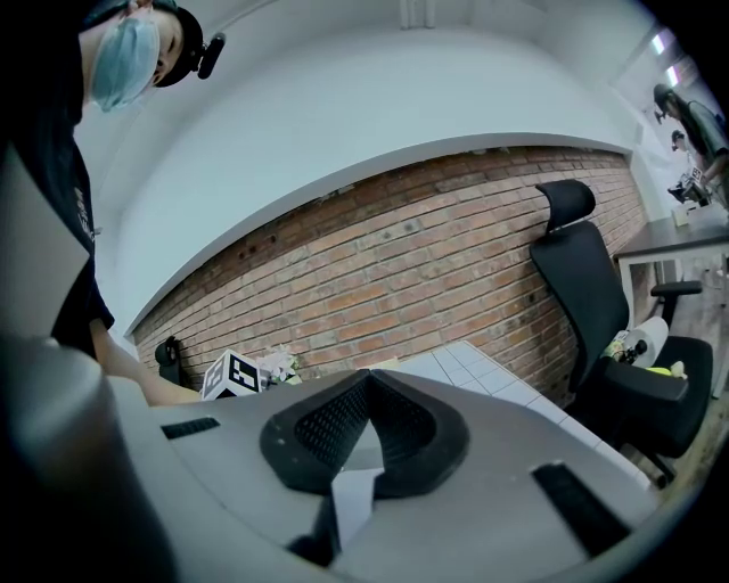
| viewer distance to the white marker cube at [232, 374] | 7.1 inches. |
